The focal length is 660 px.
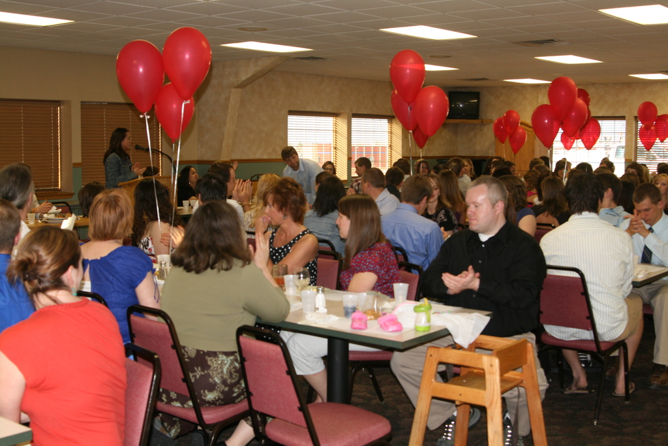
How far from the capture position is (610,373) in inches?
173

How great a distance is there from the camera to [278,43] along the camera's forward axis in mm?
8570

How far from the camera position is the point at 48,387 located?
183 centimetres

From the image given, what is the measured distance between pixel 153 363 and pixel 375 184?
435cm

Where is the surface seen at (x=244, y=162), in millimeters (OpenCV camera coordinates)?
(-1559, -1062, 11492)

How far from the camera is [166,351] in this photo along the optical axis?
8.79 feet

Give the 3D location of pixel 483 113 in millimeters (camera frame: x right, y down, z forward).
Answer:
(3594, -2626, 15828)

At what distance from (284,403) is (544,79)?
1276cm

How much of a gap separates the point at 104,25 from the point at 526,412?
20.3ft

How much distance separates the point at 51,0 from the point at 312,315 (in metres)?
4.59

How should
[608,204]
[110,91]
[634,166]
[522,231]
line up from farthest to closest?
[110,91], [634,166], [608,204], [522,231]

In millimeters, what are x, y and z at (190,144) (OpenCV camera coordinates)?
(-2412, -1312, 11008)

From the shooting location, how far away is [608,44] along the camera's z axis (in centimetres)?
879

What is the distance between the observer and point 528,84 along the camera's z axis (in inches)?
585

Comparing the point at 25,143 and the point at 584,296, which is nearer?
the point at 584,296

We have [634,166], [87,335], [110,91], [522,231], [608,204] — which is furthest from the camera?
[110,91]

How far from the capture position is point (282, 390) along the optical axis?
2.33 m

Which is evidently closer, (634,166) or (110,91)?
(634,166)

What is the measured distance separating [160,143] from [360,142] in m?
4.99

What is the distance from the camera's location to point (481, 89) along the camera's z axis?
15656 mm

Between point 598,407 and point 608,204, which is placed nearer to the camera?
point 598,407

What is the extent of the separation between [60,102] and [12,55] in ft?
3.10

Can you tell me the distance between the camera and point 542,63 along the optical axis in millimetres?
10852
